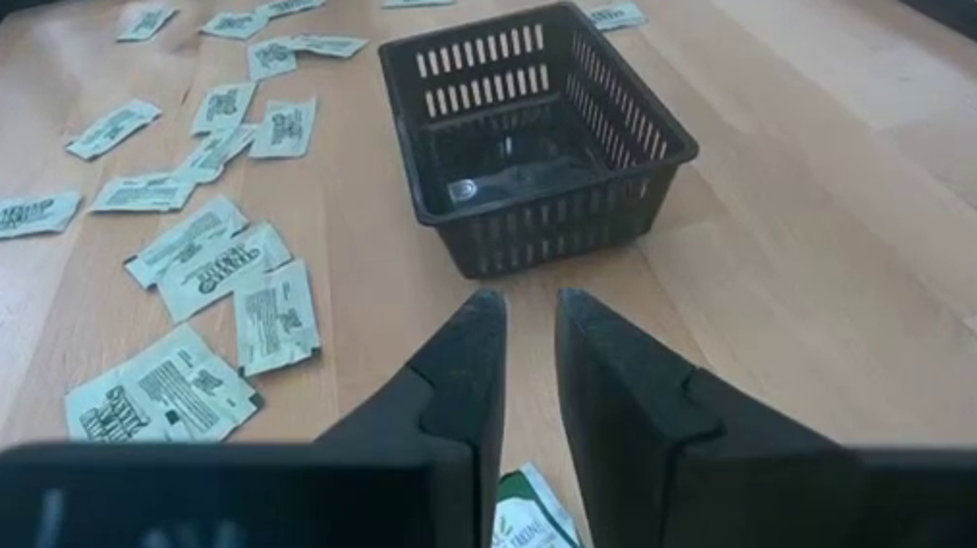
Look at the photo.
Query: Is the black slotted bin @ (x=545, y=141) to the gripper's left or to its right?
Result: Right.
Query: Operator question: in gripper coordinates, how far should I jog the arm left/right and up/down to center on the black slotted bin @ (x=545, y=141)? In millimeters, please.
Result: 34 millimeters to the right; 25 millimeters down.
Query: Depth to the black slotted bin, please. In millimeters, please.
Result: 348 millimeters.
